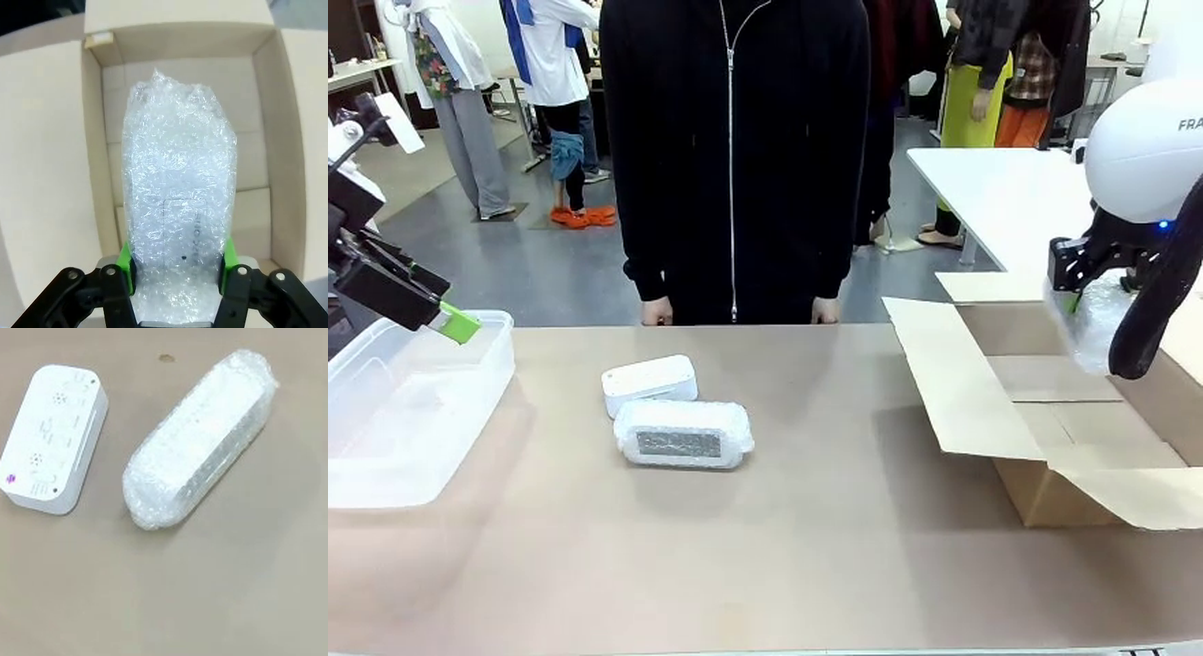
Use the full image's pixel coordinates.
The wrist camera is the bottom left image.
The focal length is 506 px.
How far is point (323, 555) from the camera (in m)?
0.452
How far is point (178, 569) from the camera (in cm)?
45.8
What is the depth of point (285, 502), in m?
0.466
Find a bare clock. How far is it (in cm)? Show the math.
Pixel: (52, 438)
Opposite edges: (29, 509), (75, 366)
Span in the image = sqrt((75 - 29)^2 + (509 - 366)^2) = 150 px
Actual span ≈ 14.2 cm
Distance from the camera = focal length * actual span / span in the image = 506 * 14.2 / 150 = 47.9 cm
